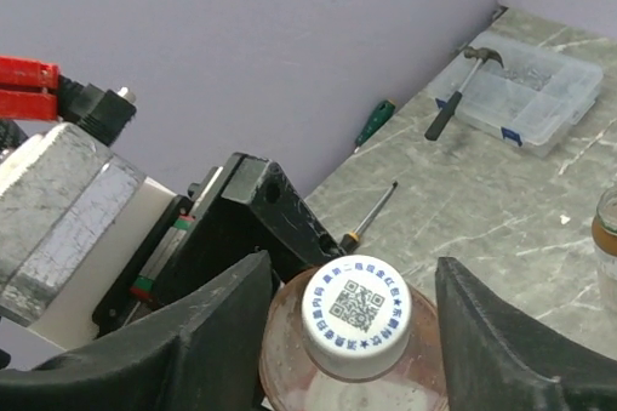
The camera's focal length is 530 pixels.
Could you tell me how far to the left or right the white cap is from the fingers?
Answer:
right by 2 mm
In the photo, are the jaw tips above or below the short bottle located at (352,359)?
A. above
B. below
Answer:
A. above
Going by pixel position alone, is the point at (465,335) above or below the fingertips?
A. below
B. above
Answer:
A. below
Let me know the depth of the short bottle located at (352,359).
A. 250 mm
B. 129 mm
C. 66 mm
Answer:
B. 129 mm
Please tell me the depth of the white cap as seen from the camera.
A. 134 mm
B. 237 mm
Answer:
A. 134 mm
